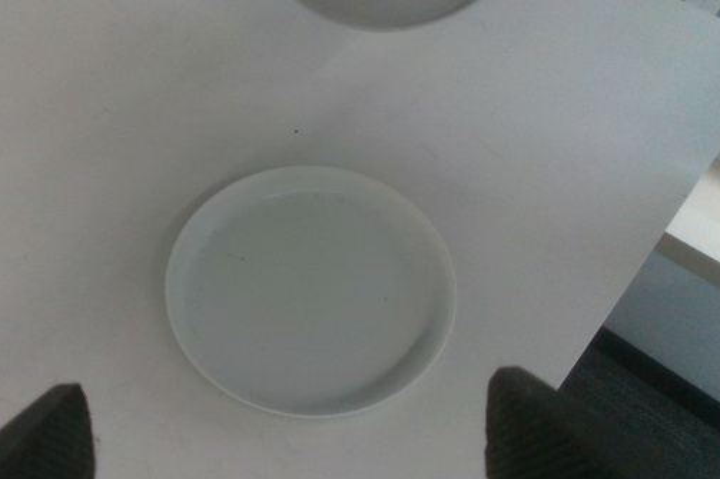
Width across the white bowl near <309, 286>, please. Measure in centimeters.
18.9
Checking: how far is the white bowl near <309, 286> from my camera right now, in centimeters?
44.3
